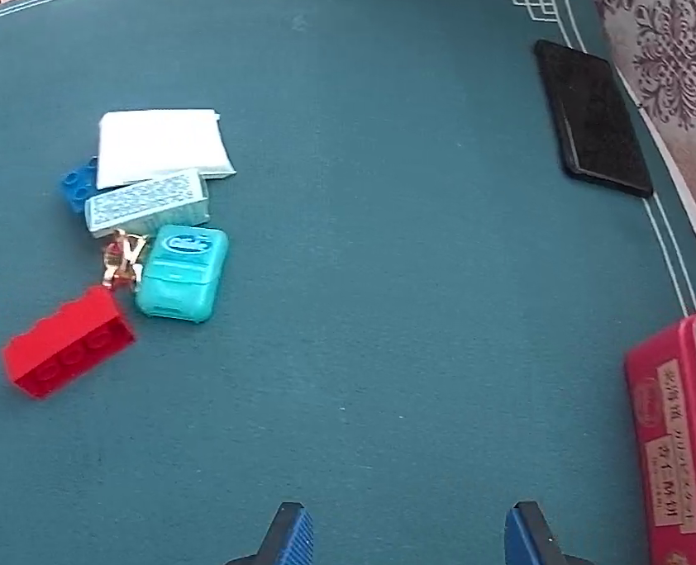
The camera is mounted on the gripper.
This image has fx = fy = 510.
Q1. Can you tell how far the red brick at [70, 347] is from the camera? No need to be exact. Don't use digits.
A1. twenty-one centimetres

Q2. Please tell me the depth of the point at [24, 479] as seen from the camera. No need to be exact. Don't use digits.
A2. twenty centimetres

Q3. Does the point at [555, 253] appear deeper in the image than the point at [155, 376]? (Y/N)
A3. Y

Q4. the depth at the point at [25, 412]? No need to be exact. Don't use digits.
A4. twenty-two centimetres

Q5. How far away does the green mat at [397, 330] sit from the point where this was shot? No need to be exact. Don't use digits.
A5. twenty-six centimetres

